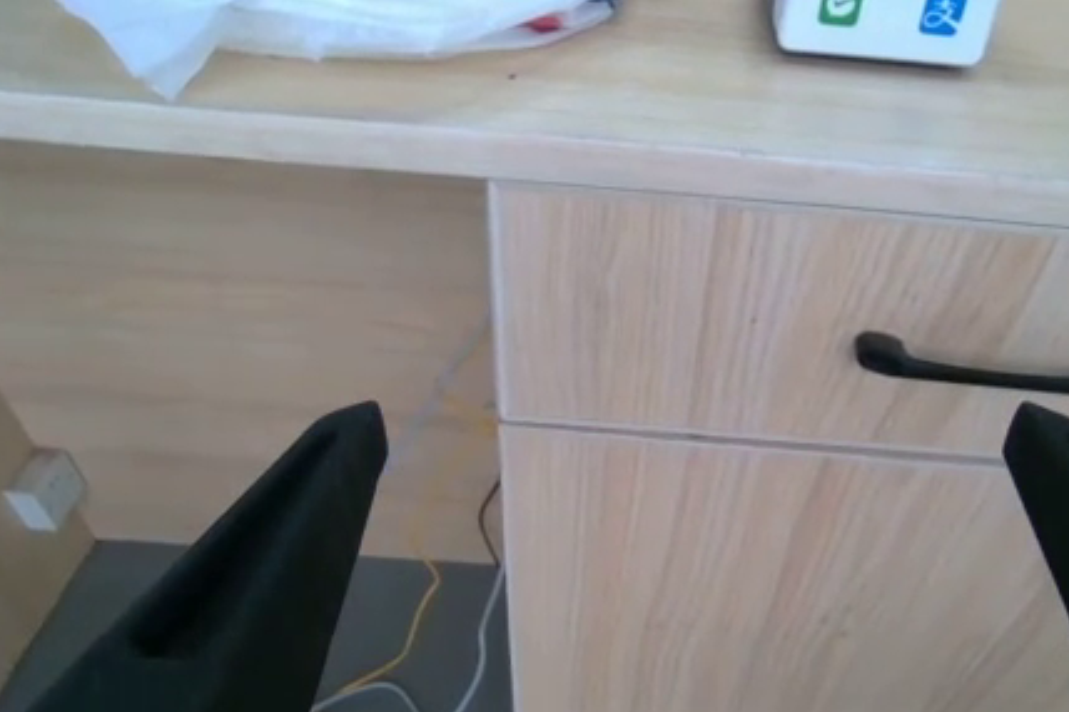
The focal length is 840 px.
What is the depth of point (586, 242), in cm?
33.0
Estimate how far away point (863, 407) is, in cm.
38.9
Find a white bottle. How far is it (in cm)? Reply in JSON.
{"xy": [895, 36], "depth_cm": 36.7}
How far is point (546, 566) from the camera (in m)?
0.495
